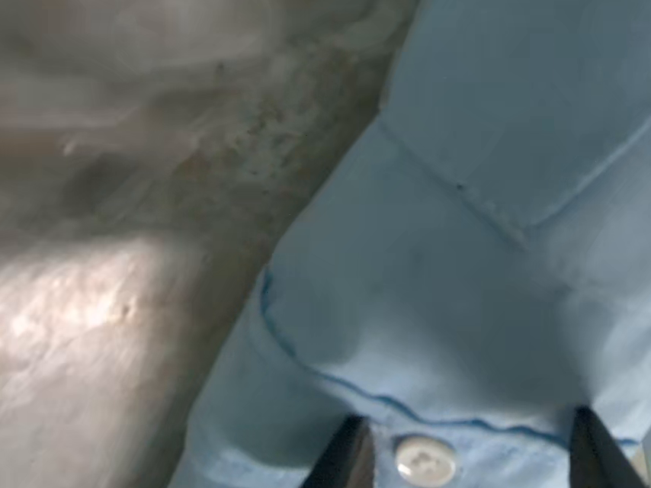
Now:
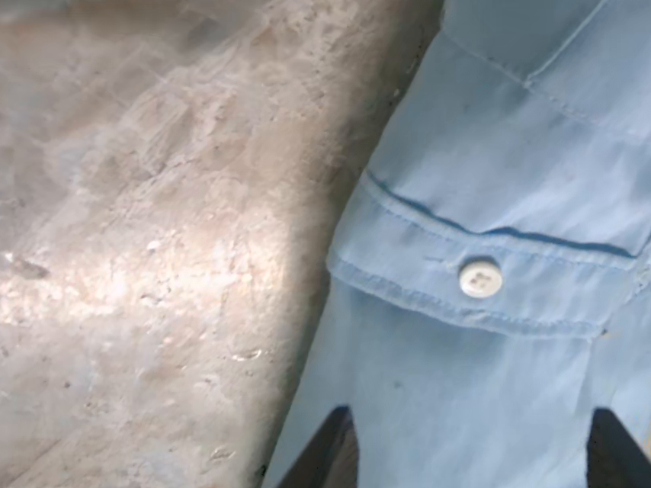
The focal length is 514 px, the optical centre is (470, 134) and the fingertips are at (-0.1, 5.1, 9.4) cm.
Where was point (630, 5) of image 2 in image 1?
out of view
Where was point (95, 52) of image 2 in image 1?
out of view
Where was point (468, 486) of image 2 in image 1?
out of view
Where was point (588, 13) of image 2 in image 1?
[625, 137]
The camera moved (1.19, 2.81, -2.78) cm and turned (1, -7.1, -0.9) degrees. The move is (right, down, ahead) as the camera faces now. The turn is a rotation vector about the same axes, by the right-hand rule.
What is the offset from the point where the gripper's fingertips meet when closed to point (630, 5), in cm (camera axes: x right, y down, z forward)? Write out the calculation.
Match in image 1: out of view, so can't triangulate
Depth by eye ~ 12.3 cm
Right of the camera ~ 3.8 cm
Down from the camera ~ -2.9 cm
From the fingertips = (right, down, depth) - fingertips = (3.8, -2.9, 12.3) - (-0.1, 5.1, 9.4) = (3.9, -8.0, 2.9) cm
Between the fingers? no
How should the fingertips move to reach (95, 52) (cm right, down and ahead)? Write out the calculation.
Match in image 1: out of view, so can't triangulate
Depth by eye ~ 10.9 cm
Right of the camera = (x - centre x) * depth / focal length = (95 - 470) * 10.9 / 514 = -8.0 cm
Down from the camera = (y - centre y) * depth / focal length = (52 - 134) * 10.9 / 514 = -1.7 cm
From the fingertips = (right, down, depth) - fingertips = (-8.0, -1.7, 10.9) - (-0.1, 5.1, 9.4) = (-7.9, -6.8, 1.5) cm
Between the fingers? no
